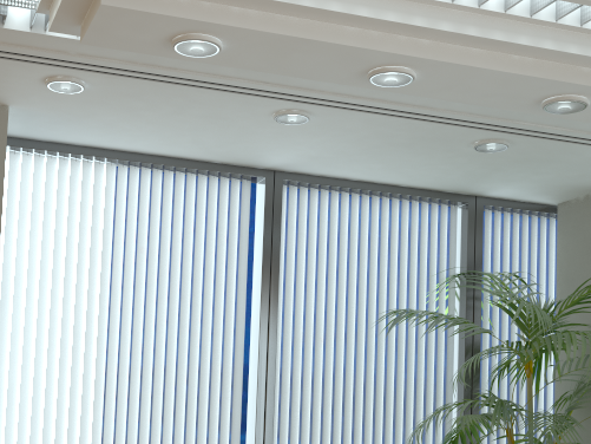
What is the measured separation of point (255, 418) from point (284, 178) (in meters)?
1.70

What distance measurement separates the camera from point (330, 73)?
16.4ft

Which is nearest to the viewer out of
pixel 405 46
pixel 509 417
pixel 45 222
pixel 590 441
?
pixel 405 46

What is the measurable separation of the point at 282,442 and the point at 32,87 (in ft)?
9.85

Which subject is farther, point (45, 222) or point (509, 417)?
point (45, 222)

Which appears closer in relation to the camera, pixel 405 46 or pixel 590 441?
pixel 405 46

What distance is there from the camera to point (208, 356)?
7123 mm

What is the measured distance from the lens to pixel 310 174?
24.7 feet

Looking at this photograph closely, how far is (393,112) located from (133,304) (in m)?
2.22

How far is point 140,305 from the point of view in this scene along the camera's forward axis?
7.00 meters

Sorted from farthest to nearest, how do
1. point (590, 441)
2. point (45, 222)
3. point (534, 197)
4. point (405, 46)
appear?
point (534, 197) → point (590, 441) → point (45, 222) → point (405, 46)

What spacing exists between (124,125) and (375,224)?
2.19 metres

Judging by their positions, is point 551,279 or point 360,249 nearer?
point 360,249

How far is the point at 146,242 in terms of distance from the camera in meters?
7.11

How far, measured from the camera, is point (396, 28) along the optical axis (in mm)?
4697

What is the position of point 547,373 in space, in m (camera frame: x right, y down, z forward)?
(1.93, 1.17, 8.11)

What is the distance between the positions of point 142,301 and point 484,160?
8.06ft

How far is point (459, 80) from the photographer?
507cm

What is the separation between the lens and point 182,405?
6.99 metres

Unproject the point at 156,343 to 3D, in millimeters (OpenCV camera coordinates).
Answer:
(-942, 817, 6979)

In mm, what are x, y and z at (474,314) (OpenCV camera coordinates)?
(1325, 693, 7843)

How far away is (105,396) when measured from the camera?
6837mm

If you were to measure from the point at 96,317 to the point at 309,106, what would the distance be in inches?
82.8
